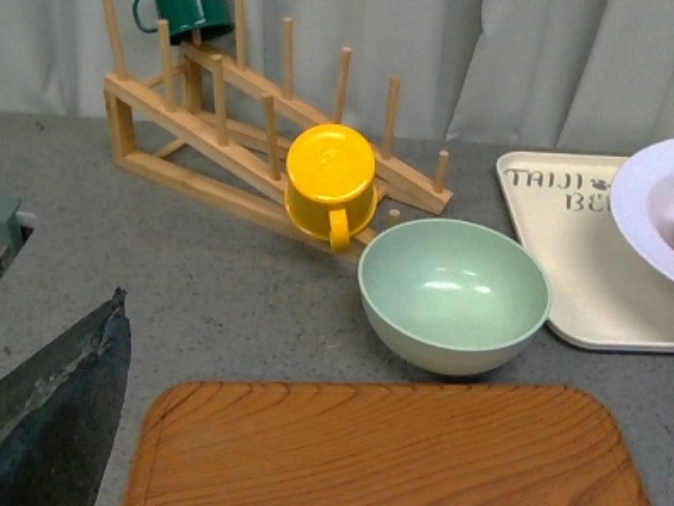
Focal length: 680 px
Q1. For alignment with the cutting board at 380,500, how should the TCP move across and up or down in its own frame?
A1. Shift 0.010 m right and 0.275 m down.

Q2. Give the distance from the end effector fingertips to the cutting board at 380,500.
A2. Something like 0.325 m.

